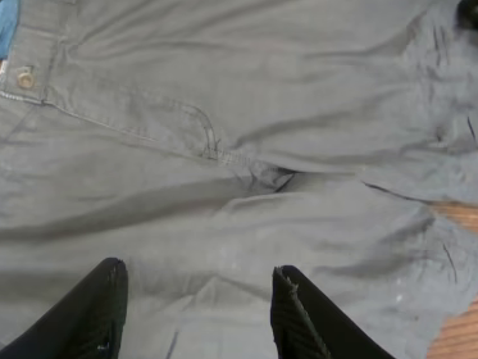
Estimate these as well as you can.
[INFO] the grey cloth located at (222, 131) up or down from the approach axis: down
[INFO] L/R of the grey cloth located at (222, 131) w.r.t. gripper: right
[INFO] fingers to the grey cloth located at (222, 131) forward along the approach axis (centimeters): 30.2
